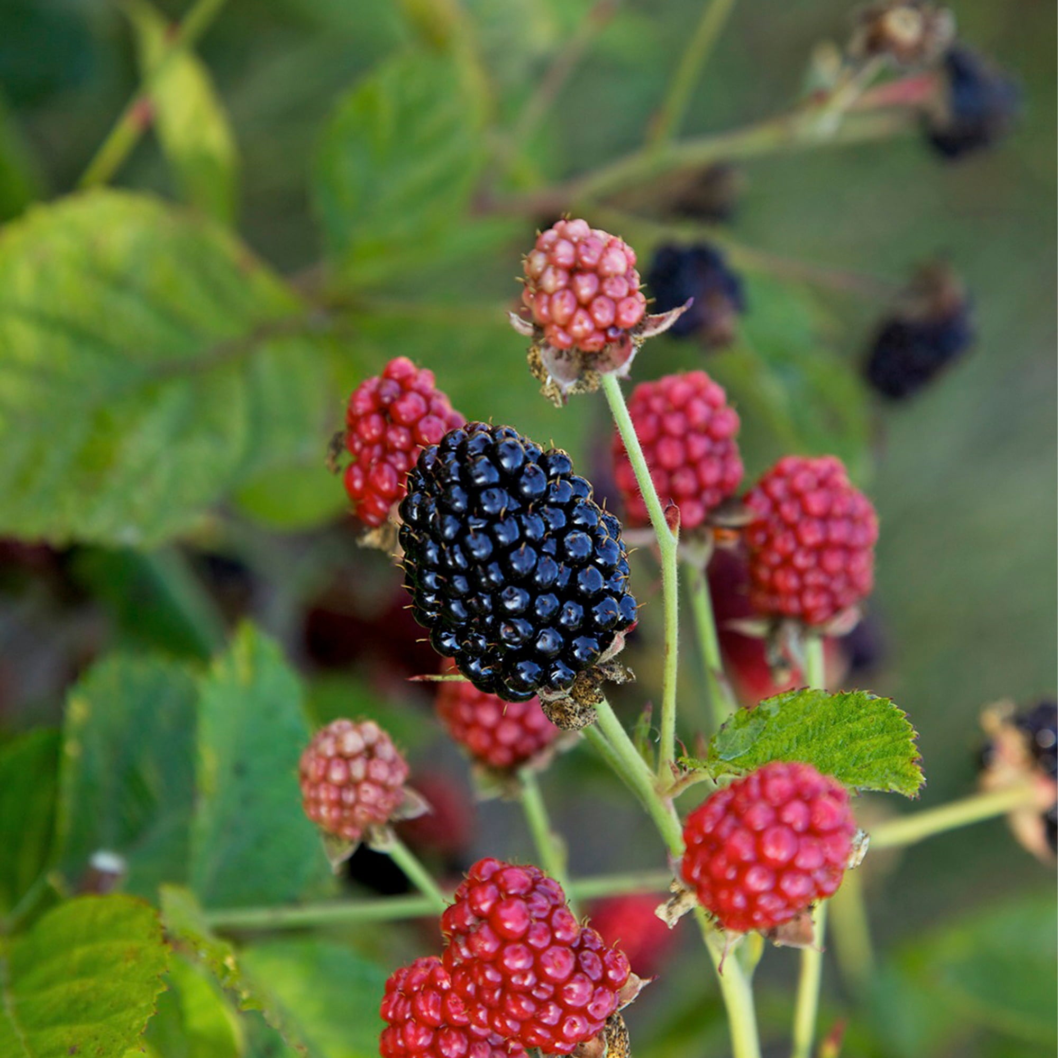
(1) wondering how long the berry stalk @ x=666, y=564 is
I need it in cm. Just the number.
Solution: 3.4
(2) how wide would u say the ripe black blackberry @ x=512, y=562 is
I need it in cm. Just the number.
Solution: 1.8
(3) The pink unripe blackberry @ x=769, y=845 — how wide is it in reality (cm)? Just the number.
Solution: 1.5
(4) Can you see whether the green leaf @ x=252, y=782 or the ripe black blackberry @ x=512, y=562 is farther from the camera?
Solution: green leaf
